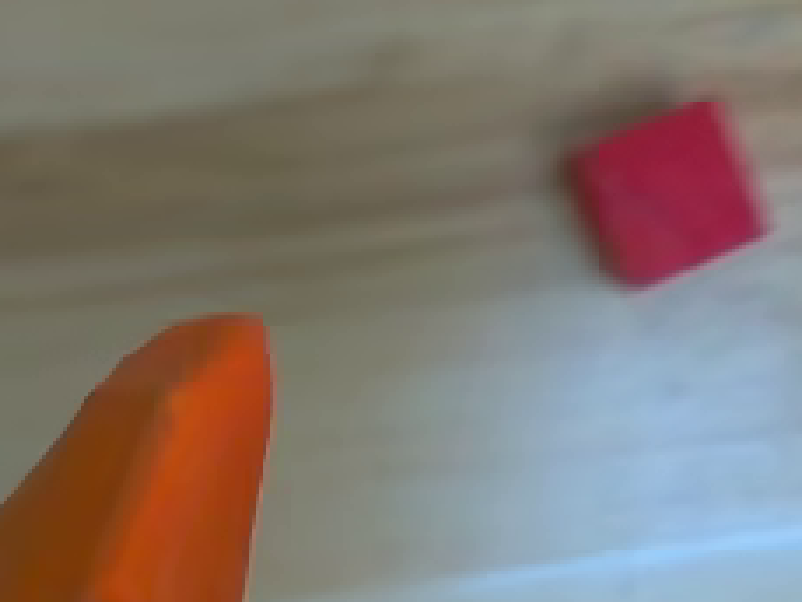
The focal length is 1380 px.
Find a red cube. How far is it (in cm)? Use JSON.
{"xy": [663, 190], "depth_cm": 35.4}
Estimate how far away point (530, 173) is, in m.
0.390
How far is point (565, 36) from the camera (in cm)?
39.0
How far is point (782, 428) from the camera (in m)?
0.401
